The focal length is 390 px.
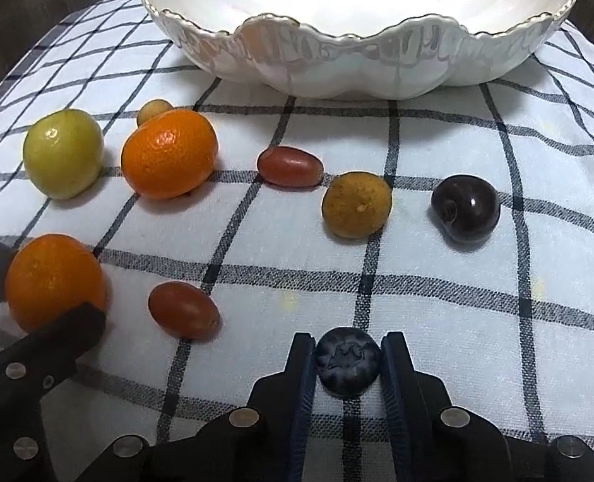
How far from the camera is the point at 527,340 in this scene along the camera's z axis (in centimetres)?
11.9

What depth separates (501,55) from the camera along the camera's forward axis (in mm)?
149

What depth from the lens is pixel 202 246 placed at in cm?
16.3

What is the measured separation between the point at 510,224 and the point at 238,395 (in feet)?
0.424

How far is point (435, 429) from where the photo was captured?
0.068 meters

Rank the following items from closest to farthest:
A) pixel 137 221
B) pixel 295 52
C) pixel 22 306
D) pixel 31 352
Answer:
pixel 31 352 → pixel 22 306 → pixel 295 52 → pixel 137 221

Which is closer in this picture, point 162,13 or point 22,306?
point 22,306

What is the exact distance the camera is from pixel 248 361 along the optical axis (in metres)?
0.132

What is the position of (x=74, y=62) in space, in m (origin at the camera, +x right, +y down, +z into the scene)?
(-0.219, -0.167, 0.301)

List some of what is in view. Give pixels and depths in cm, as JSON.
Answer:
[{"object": "dark plum", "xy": [466, 209], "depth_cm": 13.7}, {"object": "blueberry", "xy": [347, 363], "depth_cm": 11.3}]

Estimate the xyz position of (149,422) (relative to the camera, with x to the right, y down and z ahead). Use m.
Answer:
(-0.054, 0.064, 0.121)

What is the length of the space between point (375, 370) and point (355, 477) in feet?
0.117

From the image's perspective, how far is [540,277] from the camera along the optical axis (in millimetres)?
132

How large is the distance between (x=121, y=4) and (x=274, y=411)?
486mm

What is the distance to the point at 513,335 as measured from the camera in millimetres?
122

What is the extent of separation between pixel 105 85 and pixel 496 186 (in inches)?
11.10

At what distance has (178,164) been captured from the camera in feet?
0.522

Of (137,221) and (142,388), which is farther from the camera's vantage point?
(137,221)
